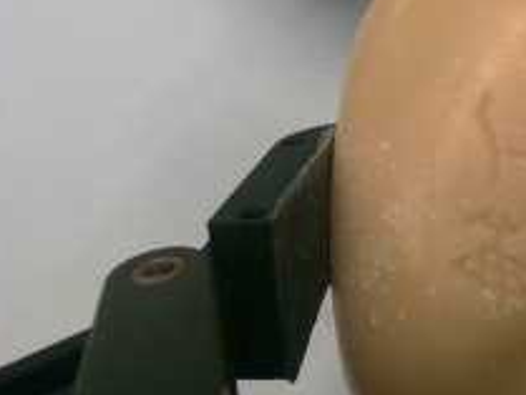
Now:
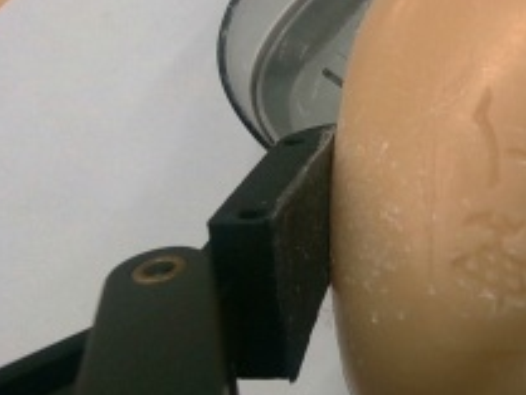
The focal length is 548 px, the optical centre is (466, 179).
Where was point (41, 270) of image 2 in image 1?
[27, 44]
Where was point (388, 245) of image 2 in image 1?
moved
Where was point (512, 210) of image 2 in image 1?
moved
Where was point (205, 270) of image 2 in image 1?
on the gripper
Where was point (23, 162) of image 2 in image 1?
out of view
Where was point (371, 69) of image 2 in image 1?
moved
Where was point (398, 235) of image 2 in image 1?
moved
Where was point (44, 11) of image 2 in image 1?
out of view
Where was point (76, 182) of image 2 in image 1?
out of view
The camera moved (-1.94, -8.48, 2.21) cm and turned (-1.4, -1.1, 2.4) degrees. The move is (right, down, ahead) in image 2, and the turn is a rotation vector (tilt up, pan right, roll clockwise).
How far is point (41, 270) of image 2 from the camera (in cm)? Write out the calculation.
In image 1: (27, 44)
Lens distortion: small
Without the rotation = (27, 44) rotated by (1.4, 1.1, -2.4) degrees = (36, 50)
Shift in y = 50 - 270 = -220 px
Pixels from centre = 50 - 179 = -129 px
Depth = (focal length * move down - pixels from centre * move ahead) / shift = (548 * (-8.48) - (-129) * 2.21) / (-220) = (-4647.04 - (-285.09)) / (-220) = -4361.95 / (-220) = 19.8 cm
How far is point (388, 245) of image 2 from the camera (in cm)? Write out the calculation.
In image 1: it moved, so can't triangulate
Depth ≈ 8.1 cm
